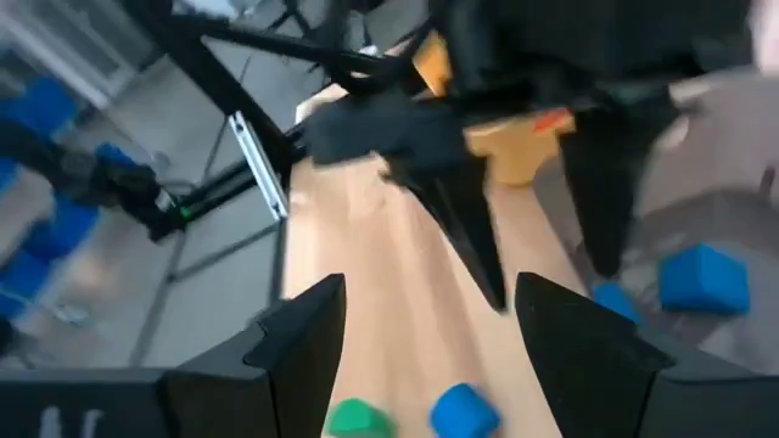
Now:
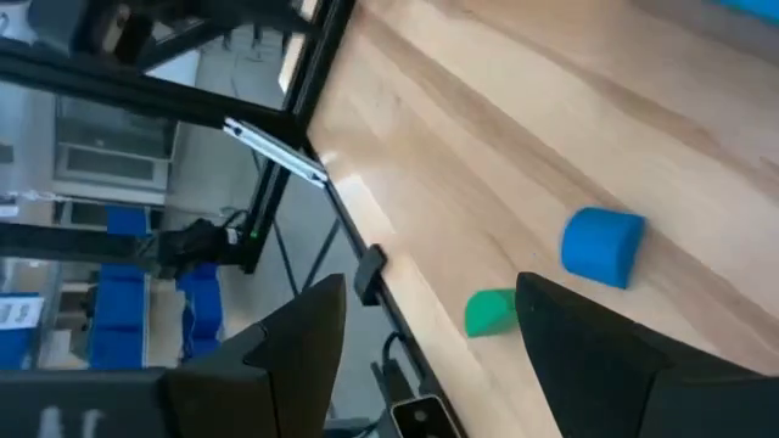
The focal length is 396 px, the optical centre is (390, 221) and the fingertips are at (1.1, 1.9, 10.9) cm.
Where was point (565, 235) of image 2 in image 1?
[443, 397]
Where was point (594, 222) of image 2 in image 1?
[468, 401]
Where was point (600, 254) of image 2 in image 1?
[458, 430]
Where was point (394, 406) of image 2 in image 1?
out of view
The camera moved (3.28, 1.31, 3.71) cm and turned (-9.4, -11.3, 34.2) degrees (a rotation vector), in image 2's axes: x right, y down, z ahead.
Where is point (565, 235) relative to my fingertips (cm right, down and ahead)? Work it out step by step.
Same point in image 1: (443, 397)
Lens distortion: small
Corrected for the turn = (443, 397) rotated by (9.4, 11.3, -34.2) degrees = (591, 253)
Parallax in x = 591 - 565 = 26 px
Pixels from centre = 591 - 390 = 201 px
Depth = (focal length * move right - pixels from centre * move ahead) / parallax = (396 * 3.28 - 201 * 3.71) / 26 = (1298.88 - 745.71) / 26 = 553.17 / 26 = 21.3 cm
Right of the camera = (x - centre x) * depth / focal length = (565 - 390) * 21.3 / 396 = 9.4 cm
Down from the camera = (y - centre y) * depth / focal length = (235 - 221) * 21.3 / 396 = 0.8 cm
Offset = (right, down, depth) - fingertips = (9.4, 0.8, 21.3) - (1.1, 1.9, 10.9) = (8.3, -1.1, 10.4) cm
Between the fingers? no
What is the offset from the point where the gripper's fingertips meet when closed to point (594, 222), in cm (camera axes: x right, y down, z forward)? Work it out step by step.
Same point in image 1: (468, 401)
Lens distortion: small
Corrected for the turn = (468, 401) rotated by (9.4, 11.3, -34.2) degrees = (618, 243)
Parallax in x = 618 - 594 = 24 px
Pixels from centre = 618 - 390 = 228 px
Depth = (focal length * move right - pixels from centre * move ahead) / parallax = (396 * 3.28 - 228 * 3.71) / 24 = (1298.88 - 845.88) / 24 = 453 / 24 = 18.9 cm
Right of the camera = (x - centre x) * depth / focal length = (594 - 390) * 18.9 / 396 = 9.7 cm
Down from the camera = (y - centre y) * depth / focal length = (222 - 221) * 18.9 / 396 = 0.0 cm
Offset = (right, down, depth) - fingertips = (9.7, 0.0, 18.9) - (1.1, 1.9, 10.9) = (8.6, -1.9, 8.0) cm
Between the fingers? no
